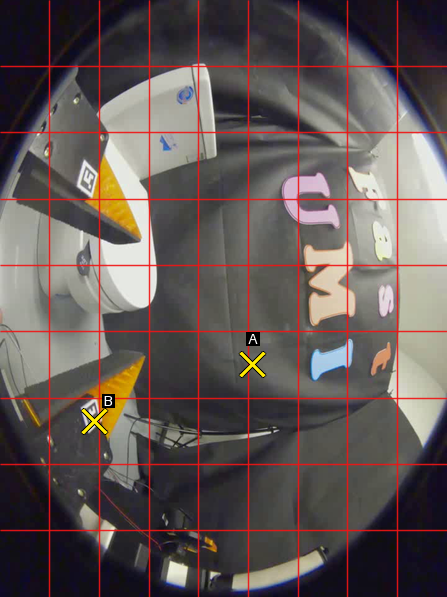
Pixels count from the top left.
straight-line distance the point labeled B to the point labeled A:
88 centimeters
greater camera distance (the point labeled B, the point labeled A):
the point labeled A
